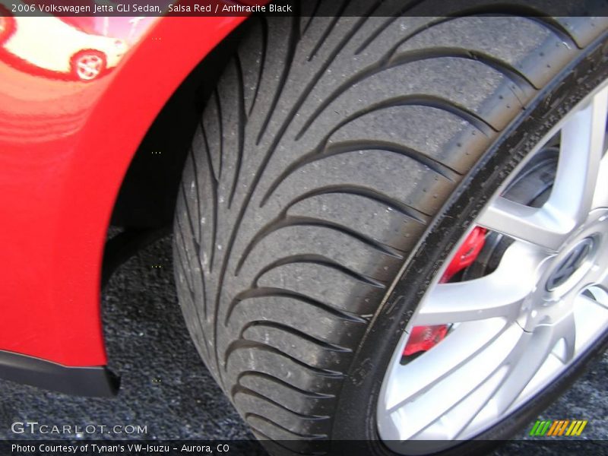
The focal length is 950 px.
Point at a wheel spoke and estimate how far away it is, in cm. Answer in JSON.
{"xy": [454, 385], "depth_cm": 98.9}
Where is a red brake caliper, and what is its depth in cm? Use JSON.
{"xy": [453, 267], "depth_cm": 97.1}
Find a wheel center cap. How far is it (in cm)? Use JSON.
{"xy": [570, 264], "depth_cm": 97.3}
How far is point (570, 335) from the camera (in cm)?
102.9
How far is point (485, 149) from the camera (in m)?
0.744
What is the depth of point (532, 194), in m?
0.933
